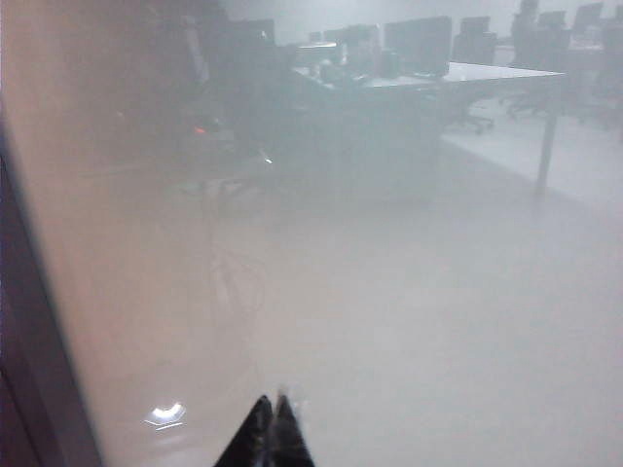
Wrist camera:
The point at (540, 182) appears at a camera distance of 31.1 cm.
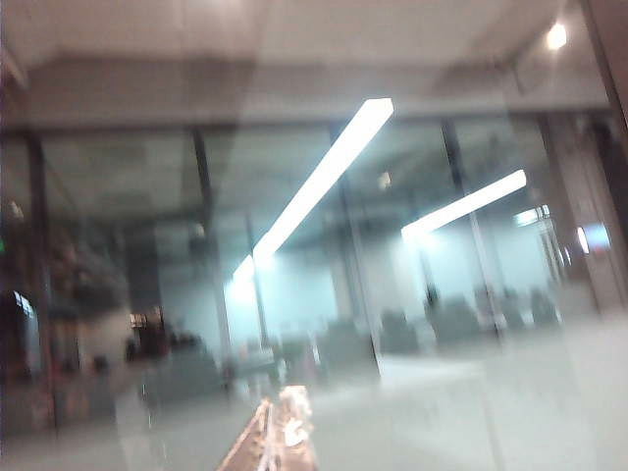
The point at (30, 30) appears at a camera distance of 233.2 cm.
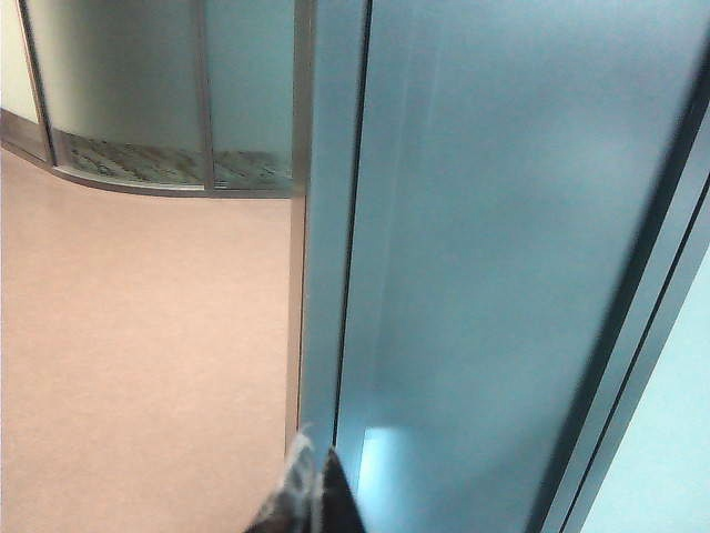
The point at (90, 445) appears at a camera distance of 120.3 cm.
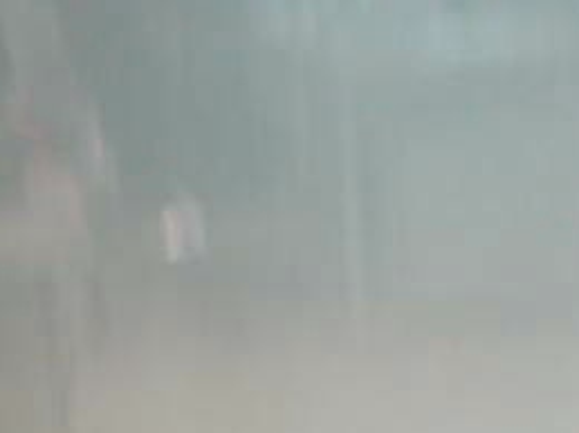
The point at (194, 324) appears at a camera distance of 42.5 cm.
